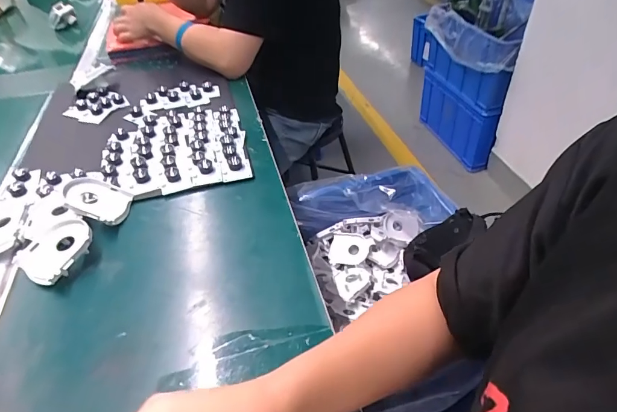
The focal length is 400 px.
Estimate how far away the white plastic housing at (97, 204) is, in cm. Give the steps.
Edge pixels: (63, 187), (129, 212)
Actual size ≈ 9.7 cm
Apparent size = √((129 - 63)² + (212 - 187)²) = 71 px
Depth = focal length · actual size / apparent size = 400 · 9.7 / 71 = 54.6 cm
